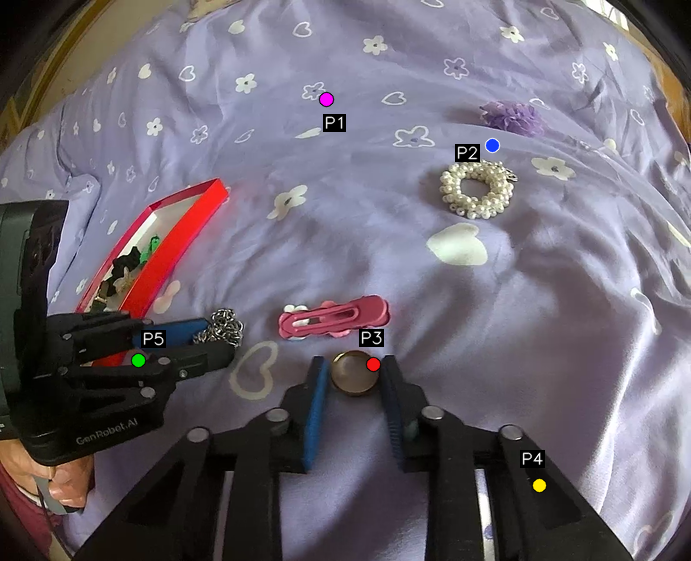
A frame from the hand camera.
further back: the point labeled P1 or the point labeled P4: the point labeled P1
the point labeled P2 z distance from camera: 0.205 meters
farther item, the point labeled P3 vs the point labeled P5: the point labeled P5
